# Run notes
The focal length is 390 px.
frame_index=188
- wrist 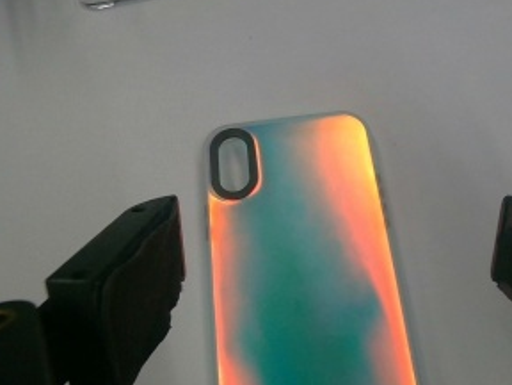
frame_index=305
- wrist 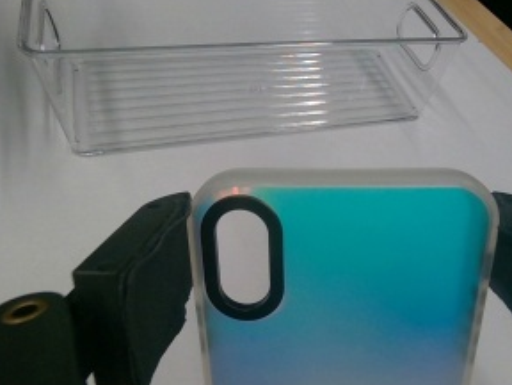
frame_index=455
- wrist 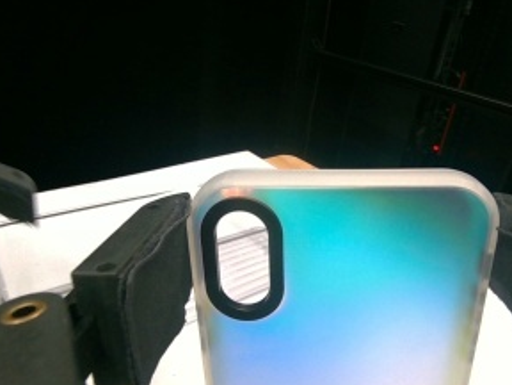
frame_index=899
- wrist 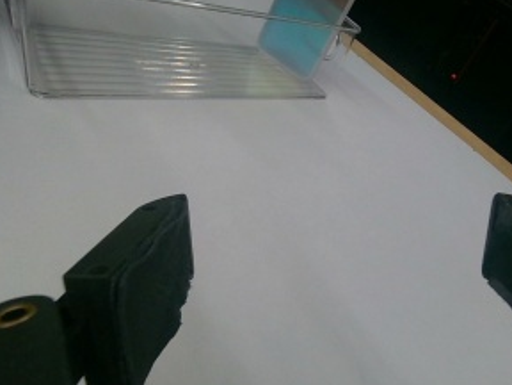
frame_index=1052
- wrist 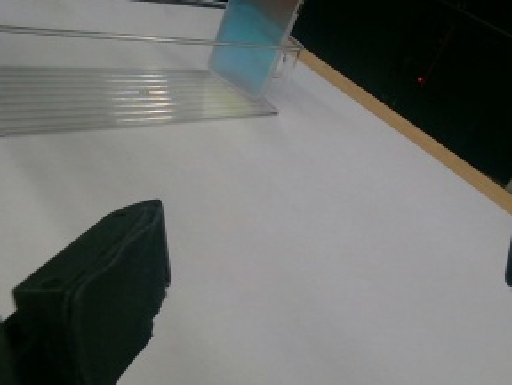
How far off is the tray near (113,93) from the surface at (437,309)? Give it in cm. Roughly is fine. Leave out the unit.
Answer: 31
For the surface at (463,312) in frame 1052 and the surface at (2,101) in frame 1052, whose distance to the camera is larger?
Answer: surface at (2,101) in frame 1052
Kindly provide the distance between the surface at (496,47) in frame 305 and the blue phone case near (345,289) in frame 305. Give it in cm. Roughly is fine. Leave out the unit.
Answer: 46
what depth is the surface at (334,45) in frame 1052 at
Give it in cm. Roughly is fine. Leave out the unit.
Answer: 153
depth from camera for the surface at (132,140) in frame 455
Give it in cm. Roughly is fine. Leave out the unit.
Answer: 113
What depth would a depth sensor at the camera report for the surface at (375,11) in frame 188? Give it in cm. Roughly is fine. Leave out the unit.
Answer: 20
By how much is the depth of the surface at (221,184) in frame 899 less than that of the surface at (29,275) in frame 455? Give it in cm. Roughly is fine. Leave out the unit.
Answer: 8
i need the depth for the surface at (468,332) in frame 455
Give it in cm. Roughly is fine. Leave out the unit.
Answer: 8
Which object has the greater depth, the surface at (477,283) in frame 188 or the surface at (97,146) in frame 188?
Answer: surface at (97,146) in frame 188
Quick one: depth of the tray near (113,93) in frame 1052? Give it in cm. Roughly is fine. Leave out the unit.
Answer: 35
